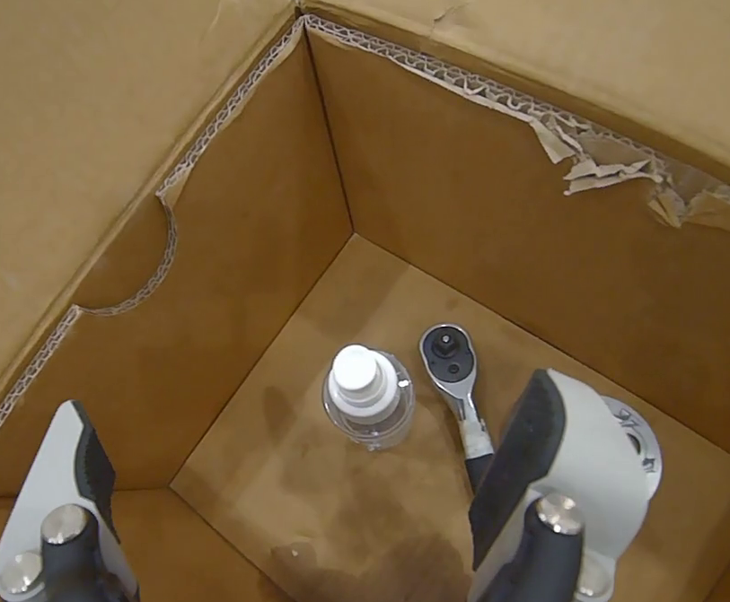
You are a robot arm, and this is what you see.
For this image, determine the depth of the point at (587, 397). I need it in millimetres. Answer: 91 mm
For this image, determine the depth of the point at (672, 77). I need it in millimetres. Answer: 136 mm
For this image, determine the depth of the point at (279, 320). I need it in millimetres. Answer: 275 mm
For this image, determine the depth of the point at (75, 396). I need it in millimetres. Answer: 163 mm
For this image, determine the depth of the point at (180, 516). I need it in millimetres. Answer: 237 mm
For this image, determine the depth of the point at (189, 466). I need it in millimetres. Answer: 263 mm
